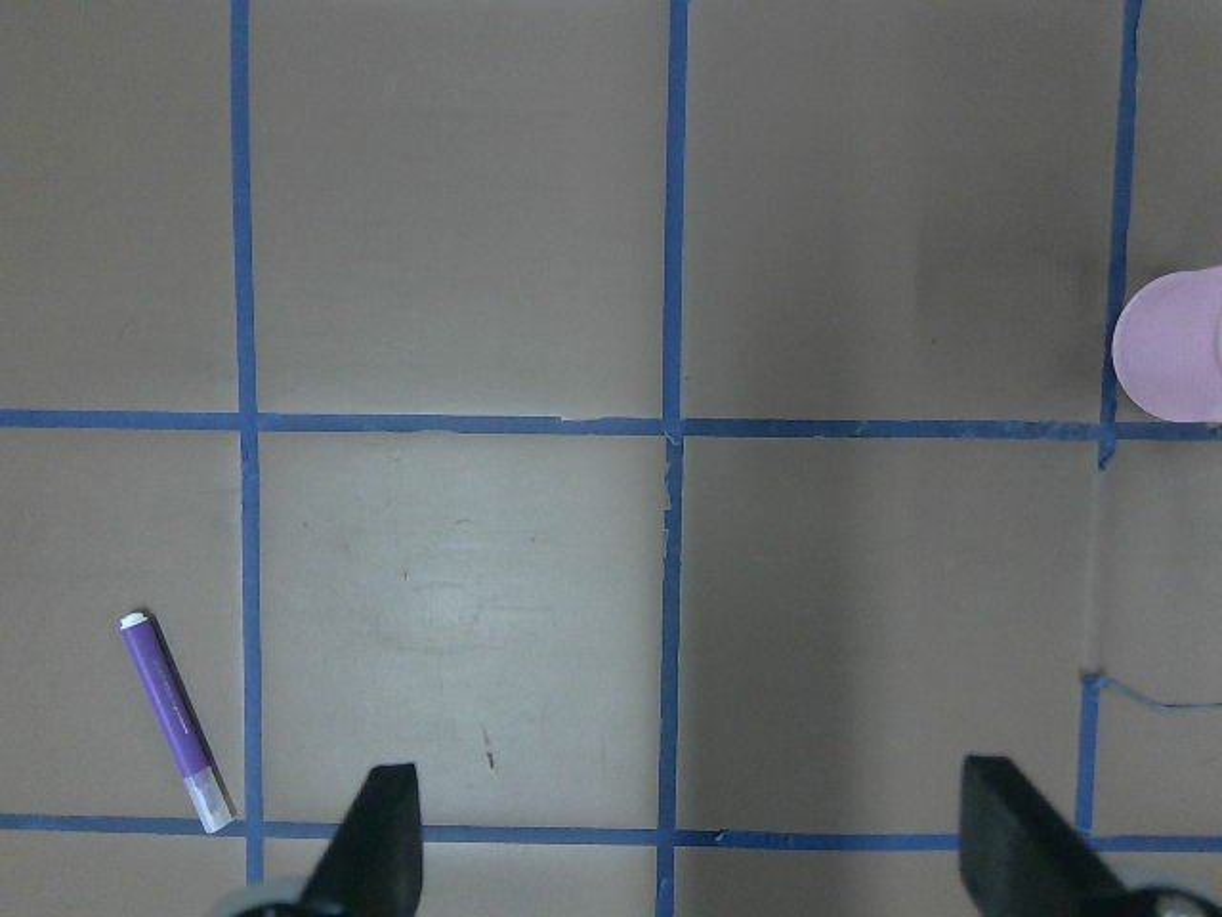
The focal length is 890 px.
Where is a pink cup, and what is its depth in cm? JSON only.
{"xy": [1169, 329], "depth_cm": 44.0}
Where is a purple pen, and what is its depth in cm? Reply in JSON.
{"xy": [149, 658], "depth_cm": 50.7}
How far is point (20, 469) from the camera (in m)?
0.51
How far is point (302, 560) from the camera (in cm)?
50.9
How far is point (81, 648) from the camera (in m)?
0.52
